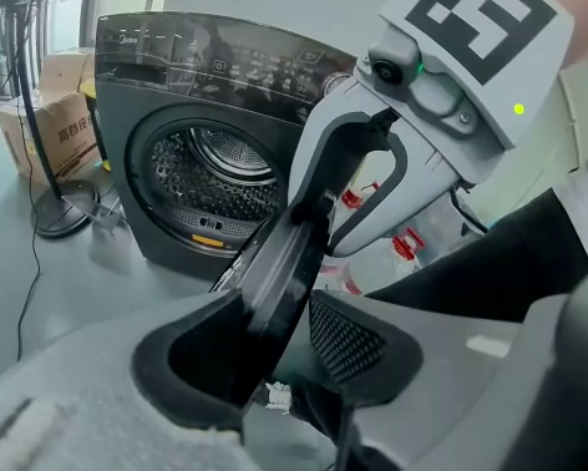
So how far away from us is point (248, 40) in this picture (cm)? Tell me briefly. In this image, the depth of point (248, 40) is roughly 17.5 centimetres.
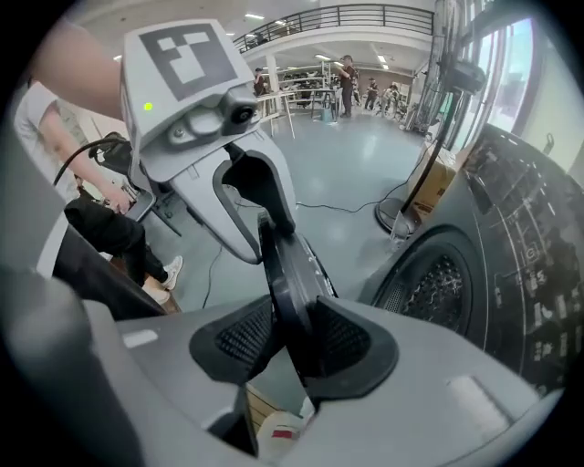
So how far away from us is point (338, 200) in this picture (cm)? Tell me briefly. In this image, the depth of point (338, 200) is roughly 113.3 centimetres.
